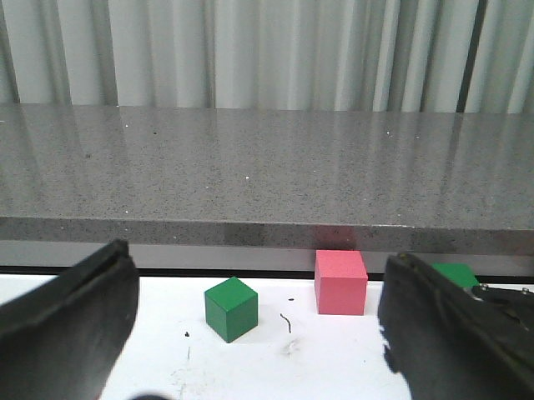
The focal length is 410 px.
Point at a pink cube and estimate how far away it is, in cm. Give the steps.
Pixel: (340, 268)
Edge pixels: (341, 251), (341, 314)
Apparent span = 314 - 251 = 63 px
True span ~ 8.2 cm
Depth = focal length * true span / apparent span = 410 * 8.2 / 63 = 53.4 cm
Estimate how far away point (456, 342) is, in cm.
7.9
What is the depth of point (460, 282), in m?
0.519
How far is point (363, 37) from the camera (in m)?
1.083
